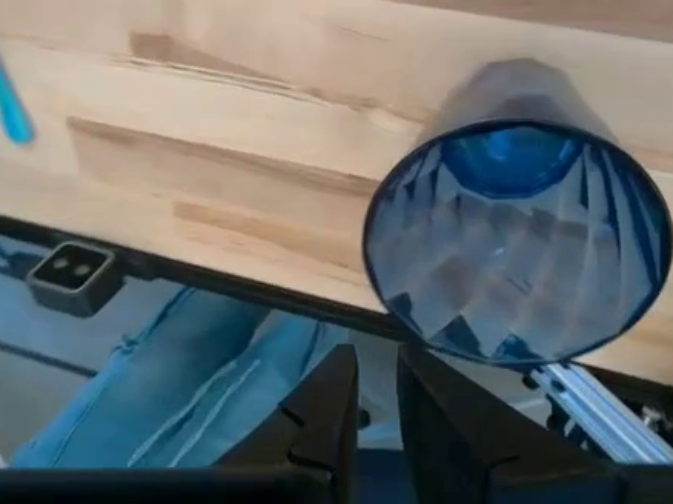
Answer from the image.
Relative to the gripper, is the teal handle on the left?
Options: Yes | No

Yes

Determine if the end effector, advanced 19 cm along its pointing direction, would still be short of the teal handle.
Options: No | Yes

Yes

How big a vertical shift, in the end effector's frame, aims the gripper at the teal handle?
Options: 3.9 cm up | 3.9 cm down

3.9 cm up

